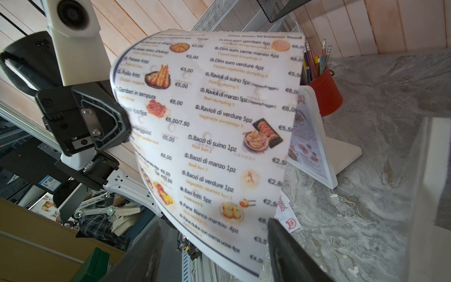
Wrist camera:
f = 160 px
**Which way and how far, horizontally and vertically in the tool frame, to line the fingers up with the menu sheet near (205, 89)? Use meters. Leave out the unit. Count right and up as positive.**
(-0.008, 0.069)

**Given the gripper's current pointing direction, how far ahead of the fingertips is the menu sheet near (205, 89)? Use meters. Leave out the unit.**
0.043

